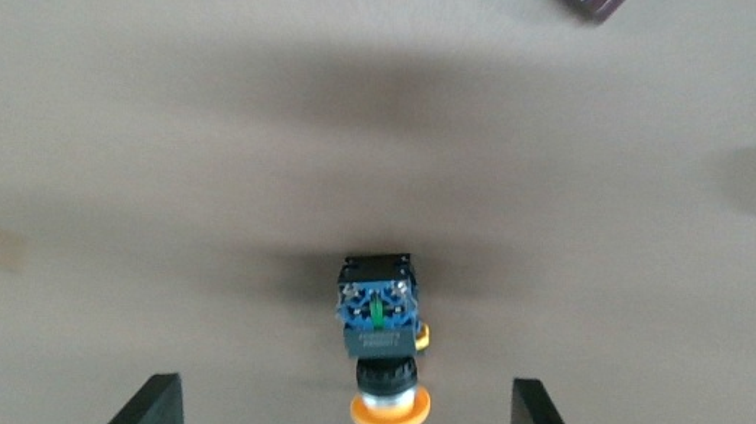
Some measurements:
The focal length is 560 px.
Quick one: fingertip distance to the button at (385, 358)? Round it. Distance is 0.10 m.
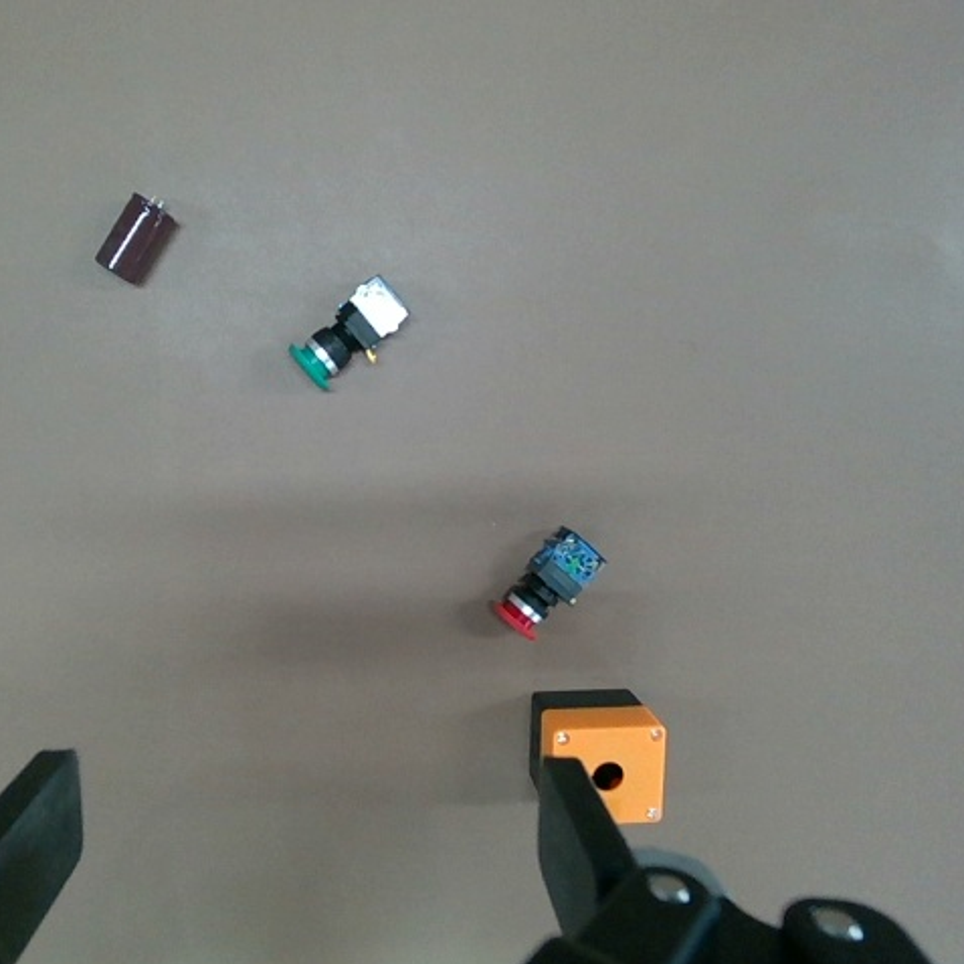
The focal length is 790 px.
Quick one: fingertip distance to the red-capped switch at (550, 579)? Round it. Distance is 0.40 m.
